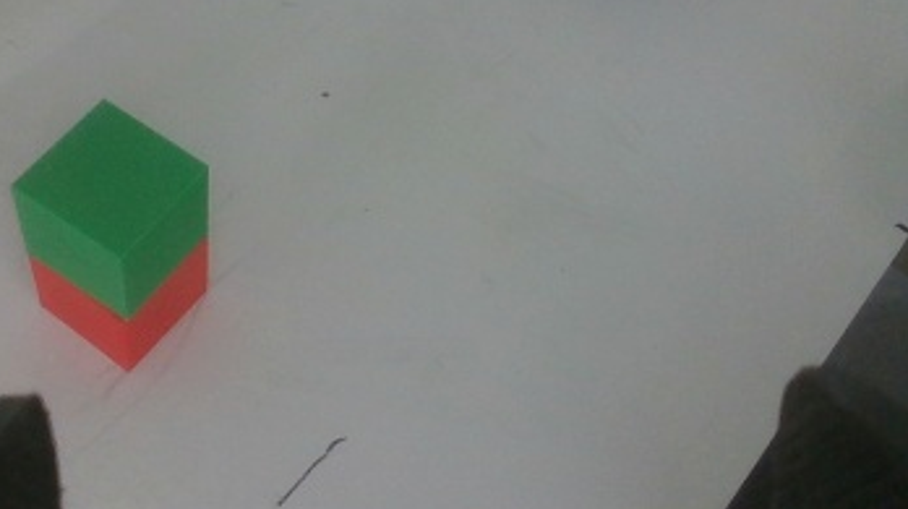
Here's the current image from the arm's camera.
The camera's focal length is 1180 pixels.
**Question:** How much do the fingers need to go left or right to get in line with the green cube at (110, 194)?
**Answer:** I'd say 4.0 inches left.

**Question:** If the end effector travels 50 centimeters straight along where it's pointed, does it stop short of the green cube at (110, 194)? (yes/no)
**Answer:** no

